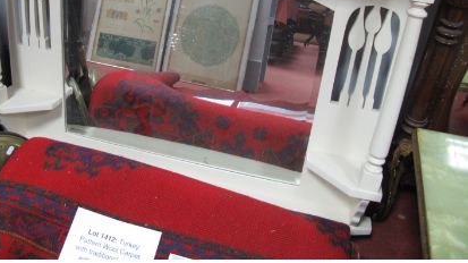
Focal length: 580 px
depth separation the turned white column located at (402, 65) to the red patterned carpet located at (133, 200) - 21 cm
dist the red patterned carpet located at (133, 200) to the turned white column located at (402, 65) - 79 cm
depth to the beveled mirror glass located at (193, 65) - 167 cm
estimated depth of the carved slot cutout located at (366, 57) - 149 cm
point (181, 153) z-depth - 175 cm
